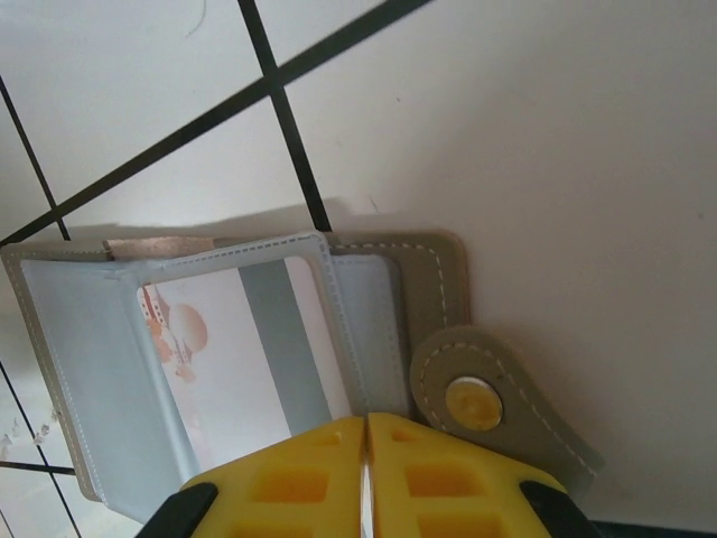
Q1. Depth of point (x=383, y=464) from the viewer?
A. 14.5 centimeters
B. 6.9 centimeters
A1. B

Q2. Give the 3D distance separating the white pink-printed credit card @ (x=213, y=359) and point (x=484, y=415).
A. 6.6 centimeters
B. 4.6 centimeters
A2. A

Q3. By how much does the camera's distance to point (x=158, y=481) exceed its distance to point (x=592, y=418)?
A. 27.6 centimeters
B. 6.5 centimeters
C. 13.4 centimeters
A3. B

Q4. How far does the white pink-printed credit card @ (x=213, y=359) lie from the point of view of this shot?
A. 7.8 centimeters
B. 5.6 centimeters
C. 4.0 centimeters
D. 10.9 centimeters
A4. D

